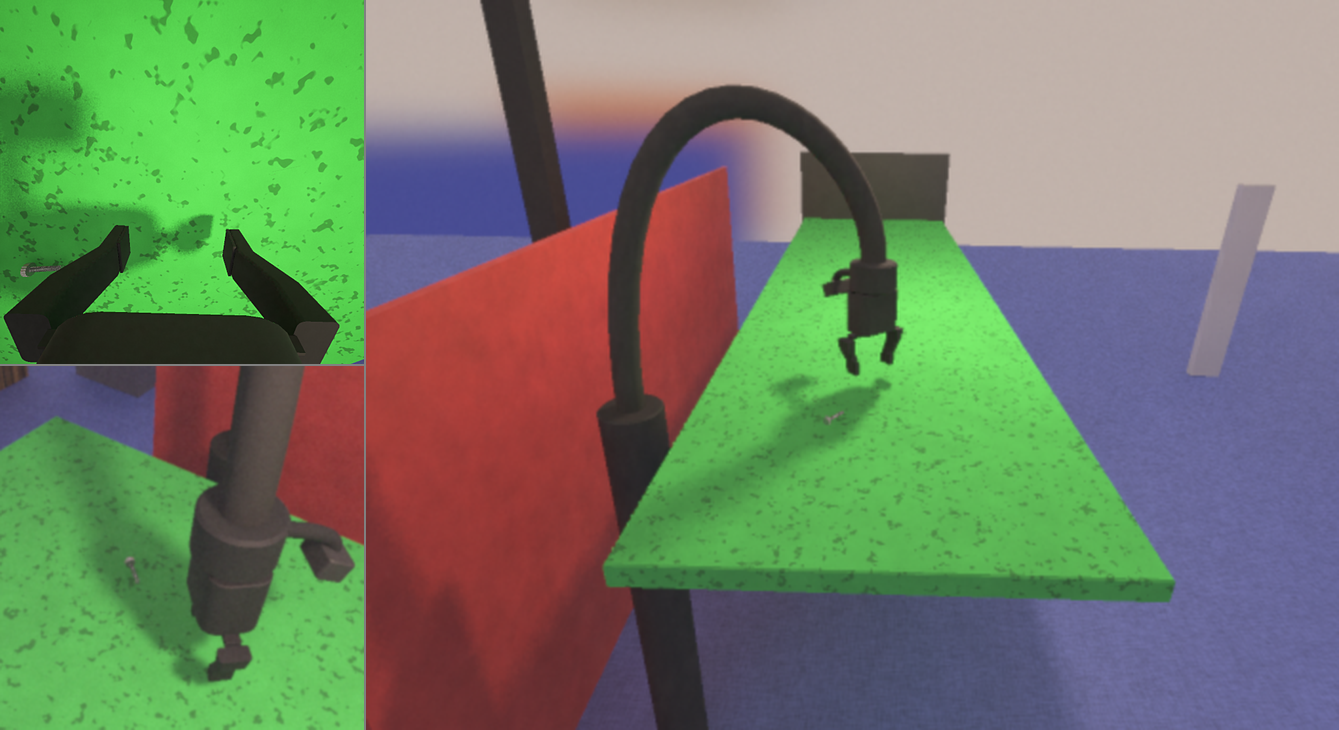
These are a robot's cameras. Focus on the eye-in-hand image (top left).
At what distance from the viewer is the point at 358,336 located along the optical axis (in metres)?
0.20

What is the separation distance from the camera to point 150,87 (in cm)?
11.2

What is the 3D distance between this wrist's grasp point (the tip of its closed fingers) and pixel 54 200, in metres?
0.11

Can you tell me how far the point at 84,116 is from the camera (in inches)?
4.70

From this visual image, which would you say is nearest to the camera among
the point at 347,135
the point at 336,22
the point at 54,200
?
the point at 336,22

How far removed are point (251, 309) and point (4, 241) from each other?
247mm

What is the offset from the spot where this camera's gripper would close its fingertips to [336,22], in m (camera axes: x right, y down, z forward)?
(0.088, -0.127, -0.025)

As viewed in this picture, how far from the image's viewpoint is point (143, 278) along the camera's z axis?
0.17m

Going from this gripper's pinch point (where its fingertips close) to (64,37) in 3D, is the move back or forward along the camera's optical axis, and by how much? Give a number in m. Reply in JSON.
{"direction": "back", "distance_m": 0.019}

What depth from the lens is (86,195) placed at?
5.58 inches

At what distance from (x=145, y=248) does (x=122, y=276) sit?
0.143 ft

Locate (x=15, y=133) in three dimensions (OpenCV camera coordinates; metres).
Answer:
(-0.117, -0.034, 0.125)

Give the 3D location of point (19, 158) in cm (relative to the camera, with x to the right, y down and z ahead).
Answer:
(-12.0, -1.8, 13.2)

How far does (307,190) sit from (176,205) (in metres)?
0.10

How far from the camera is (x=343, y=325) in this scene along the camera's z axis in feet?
0.62

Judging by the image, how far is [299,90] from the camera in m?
0.11

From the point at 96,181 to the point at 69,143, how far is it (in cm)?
3.2

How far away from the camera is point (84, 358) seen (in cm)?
4.1

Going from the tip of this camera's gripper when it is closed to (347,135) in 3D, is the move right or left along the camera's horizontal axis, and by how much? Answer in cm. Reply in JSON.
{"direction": "right", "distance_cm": 11.3}

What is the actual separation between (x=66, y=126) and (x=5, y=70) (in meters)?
0.04

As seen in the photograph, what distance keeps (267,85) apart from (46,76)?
0.14 m

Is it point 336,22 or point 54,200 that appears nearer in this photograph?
point 336,22

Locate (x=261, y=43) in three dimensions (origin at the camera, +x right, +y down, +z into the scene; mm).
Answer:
(45, -79, 102)

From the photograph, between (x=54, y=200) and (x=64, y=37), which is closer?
(x=64, y=37)

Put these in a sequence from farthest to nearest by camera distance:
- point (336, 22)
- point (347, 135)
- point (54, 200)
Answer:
point (54, 200) > point (347, 135) > point (336, 22)

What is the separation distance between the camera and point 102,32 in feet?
0.34
